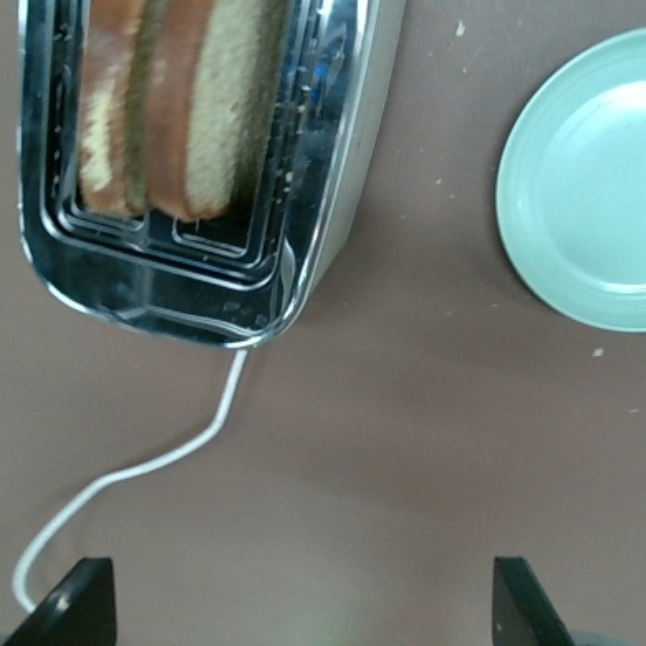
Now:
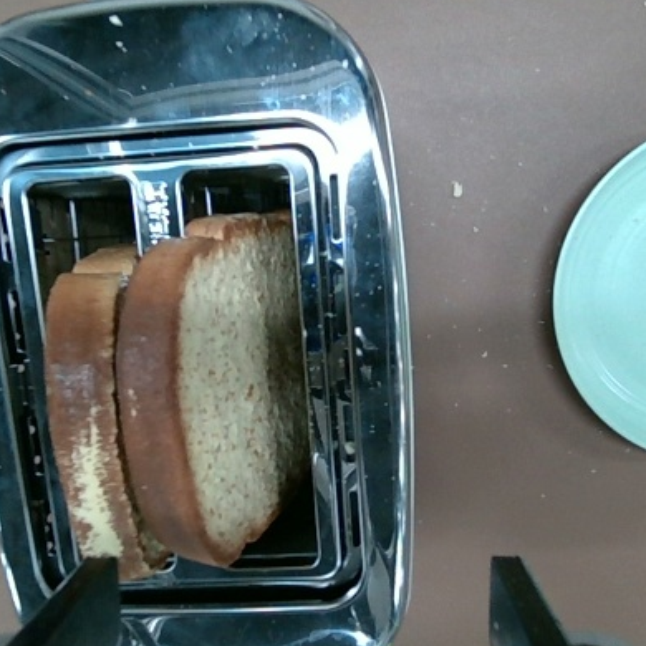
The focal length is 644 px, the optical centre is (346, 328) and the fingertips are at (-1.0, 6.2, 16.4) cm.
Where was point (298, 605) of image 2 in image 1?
[223, 280]
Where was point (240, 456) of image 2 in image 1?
[216, 149]
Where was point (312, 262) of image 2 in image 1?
[299, 22]
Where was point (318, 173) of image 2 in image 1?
out of view
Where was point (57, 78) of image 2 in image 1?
out of view
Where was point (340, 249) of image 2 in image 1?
[321, 18]
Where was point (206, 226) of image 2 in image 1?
out of view
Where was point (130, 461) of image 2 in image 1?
[144, 115]
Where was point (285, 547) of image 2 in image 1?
[224, 240]
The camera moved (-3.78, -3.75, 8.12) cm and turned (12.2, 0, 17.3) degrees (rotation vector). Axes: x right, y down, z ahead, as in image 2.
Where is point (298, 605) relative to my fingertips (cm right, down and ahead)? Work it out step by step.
In image 1: (223, 280)
Lens distortion: small
Corrected for the turn = (223, 280) rotated by (-12.2, 0, -17.3) degrees = (233, 455)
Disparity in y = 455 − 605 = -150 px
Pixels from centre = 455 − 328 = 127 px
Depth = (focal length × move down − pixels from centre × move ahead) / disparity = (644 × (-3.75) − 127 × 8.12) / (-150) = (-2415 − 1031.24) / (-150) = -3446.24 / (-150) = 23.0 cm
Right of the camera = (x − centre x) × depth / focal length = (298 − 346) × 23.0 / 644 = -1.7 cm
Down from the camera = (y − centre y) × depth / focal length = (605 − 328) × 23.0 / 644 = 9.9 cm
Offset = (right, down, depth) − fingertips = (-1.7, 9.9, 23.0) − (-1.0, 6.2, 16.4) = (-0.7, 3.7, 6.6) cm
Between the fingers? no
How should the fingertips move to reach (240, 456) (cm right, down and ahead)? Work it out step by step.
In image 1: (216, 149)
Lens distortion: small
Corrected for the turn = (216, 149) rotated by (-12.2, 0, -17.3) degrees = (194, 333)
Disparity in y = 333 − 456 = -123 px
Pixels from centre = 333 − 328 = 5 px
Depth = (focal length × move down − pixels from centre × move ahead) / disparity = (644 × (-3.75) − 5 × 8.12) / (-123) = (-2415 − 40.6) / (-123) = -2455.6 / (-123) = 20.0 cm
Right of the camera = (x − centre x) × depth / focal length = (240 − 346) × 20.0 / 644 = -3.3 cm
Down from the camera = (y − centre y) × depth / focal length = (456 − 328) × 20.0 / 644 = 4.0 cm
Offset = (right, down, depth) − fingertips = (-3.3, 4.0, 20.0) − (-1.0, 6.2, 16.4) = (-2.3, -2.2, 3.6) cm
Between the fingers? no
